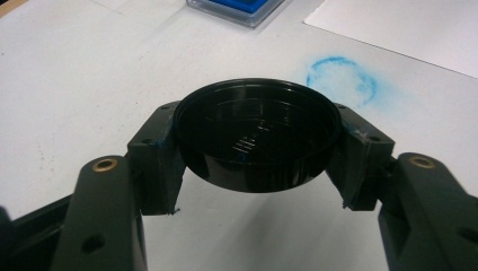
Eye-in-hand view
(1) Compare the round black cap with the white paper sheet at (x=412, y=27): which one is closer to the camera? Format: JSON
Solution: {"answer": "round black cap"}
